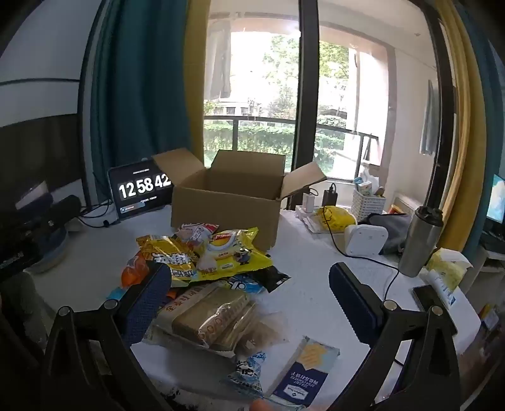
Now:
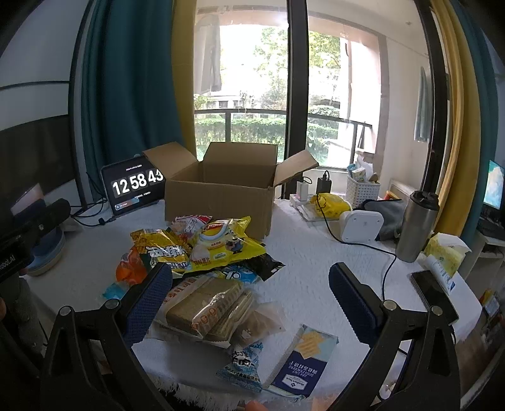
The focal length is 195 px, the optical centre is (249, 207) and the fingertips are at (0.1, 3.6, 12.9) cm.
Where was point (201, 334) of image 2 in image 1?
[207, 343]
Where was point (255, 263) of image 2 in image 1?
[261, 274]
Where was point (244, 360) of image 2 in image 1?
[247, 370]
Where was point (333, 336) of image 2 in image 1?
[334, 348]
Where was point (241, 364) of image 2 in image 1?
[244, 374]
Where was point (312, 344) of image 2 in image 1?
[313, 356]
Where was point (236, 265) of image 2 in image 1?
[241, 275]
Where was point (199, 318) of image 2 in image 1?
[206, 328]
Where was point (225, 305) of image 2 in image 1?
[231, 315]
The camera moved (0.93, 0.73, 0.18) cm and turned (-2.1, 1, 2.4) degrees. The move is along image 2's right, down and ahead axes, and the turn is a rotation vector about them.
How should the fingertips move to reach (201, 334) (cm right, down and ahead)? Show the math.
Match in image 1: (207, 343)
Lens distortion: too large to triangulate
Depth by eye ≈ 17.4 cm
Right of the camera ≈ -5.2 cm
Down from the camera ≈ 13.7 cm
Offset = (right, down, depth) - fingertips = (-5.2, 13.7, 17.4) - (0.1, 3.6, 12.9) = (-5.3, 10.1, 4.5) cm
Is that point where the fingertips would close? no
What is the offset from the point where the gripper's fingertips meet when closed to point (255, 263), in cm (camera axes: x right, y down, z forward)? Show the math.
Match in image 1: (261, 274)
Lens distortion: small
Corrected for the turn = (261, 274) rotated by (2.1, -1, -2.4) degrees = (260, 266)
Shift in x = 260 - 255 = 5 px, too small to triangulate
Depth by eye ≈ 31.1 cm
Right of the camera ≈ 0.9 cm
Down from the camera ≈ 9.2 cm
Offset = (right, down, depth) - fingertips = (0.9, 9.2, 31.1) - (0.1, 3.6, 12.9) = (0.8, 5.6, 18.2) cm
Is that point where the fingertips would close? no
